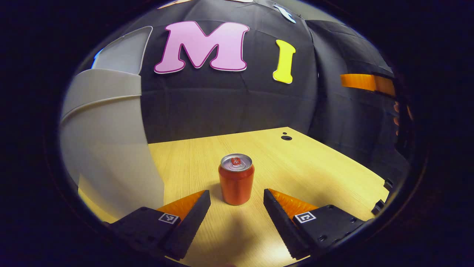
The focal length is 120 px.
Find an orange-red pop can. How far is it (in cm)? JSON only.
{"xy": [236, 180], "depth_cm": 19.0}
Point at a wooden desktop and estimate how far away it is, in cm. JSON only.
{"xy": [296, 167], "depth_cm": 36.0}
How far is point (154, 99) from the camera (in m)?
0.353
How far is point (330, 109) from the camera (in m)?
0.610
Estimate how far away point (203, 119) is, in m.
0.493
